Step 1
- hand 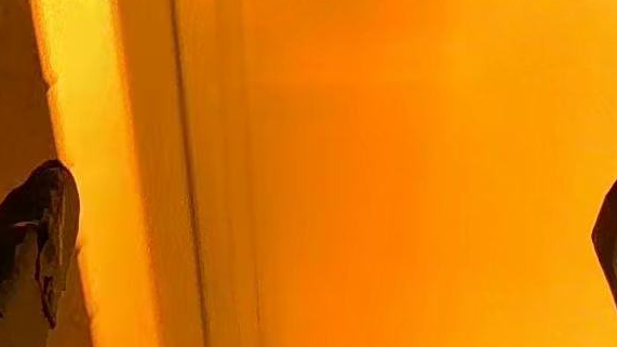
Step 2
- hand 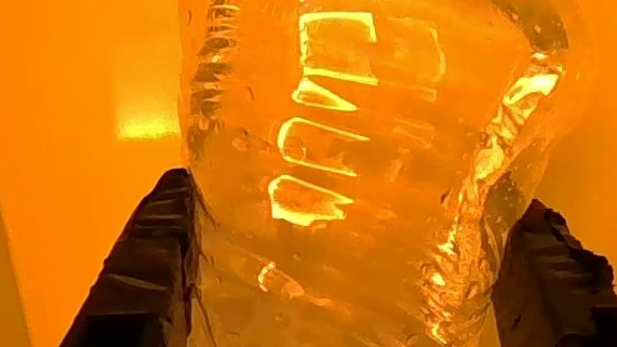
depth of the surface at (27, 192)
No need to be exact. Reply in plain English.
The z-distance from the camera to the surface at (27, 192) is 19 cm.
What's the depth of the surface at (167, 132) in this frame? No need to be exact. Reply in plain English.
The surface at (167, 132) appears at a camera distance of 18 cm.
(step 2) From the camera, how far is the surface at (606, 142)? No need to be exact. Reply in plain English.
The photo places the surface at (606, 142) at a depth of 16 cm.
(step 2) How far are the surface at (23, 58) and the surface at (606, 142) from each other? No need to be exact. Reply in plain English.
As the crow flies, the surface at (23, 58) to the surface at (606, 142) is 14 cm.
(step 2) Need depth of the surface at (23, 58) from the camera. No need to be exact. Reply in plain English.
The range from the camera to the surface at (23, 58) is 18 cm.
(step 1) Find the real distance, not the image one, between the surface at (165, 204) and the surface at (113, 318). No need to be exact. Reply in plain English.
The segment joining the surface at (165, 204) and the surface at (113, 318) has a length of 4 cm.
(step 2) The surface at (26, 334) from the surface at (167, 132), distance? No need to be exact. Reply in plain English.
The surface at (26, 334) and the surface at (167, 132) sit about 8 cm from each other.
